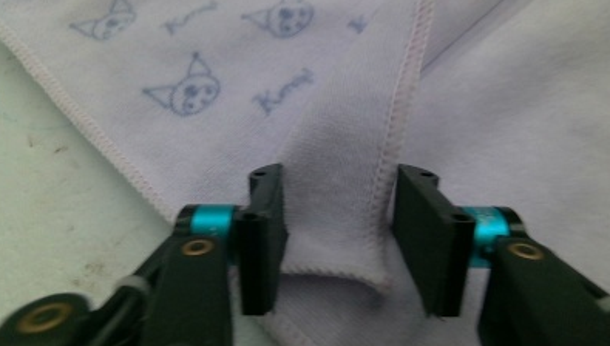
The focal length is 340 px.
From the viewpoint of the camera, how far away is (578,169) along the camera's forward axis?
0.10 meters

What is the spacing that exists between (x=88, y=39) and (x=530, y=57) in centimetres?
18.2

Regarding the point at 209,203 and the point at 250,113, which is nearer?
the point at 209,203

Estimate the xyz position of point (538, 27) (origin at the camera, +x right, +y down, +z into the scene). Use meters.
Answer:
(0.094, -0.059, 0.134)

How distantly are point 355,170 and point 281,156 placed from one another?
23mm

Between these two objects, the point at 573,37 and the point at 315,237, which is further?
the point at 573,37

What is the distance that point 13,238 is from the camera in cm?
11.7

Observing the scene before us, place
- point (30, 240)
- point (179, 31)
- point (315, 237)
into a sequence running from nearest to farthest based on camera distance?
point (315, 237) < point (30, 240) < point (179, 31)

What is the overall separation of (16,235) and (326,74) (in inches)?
4.96

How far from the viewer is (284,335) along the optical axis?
0.08 m

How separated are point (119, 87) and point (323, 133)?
87 mm

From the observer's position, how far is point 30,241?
4.57 inches

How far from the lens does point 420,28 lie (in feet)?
0.38

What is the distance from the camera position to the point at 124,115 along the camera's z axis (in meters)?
0.12

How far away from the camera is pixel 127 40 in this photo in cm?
14.5

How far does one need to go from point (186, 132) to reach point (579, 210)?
136mm

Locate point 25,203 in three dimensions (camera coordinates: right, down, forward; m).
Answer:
(-0.103, 0.011, 0.123)

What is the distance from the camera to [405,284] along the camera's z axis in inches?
3.43

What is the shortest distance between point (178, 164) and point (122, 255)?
3.7cm

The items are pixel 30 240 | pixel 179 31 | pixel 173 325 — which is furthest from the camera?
pixel 179 31

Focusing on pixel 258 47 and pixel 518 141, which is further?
pixel 258 47

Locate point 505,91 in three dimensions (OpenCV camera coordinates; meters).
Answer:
(0.071, -0.029, 0.117)

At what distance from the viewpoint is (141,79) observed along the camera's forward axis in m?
0.13
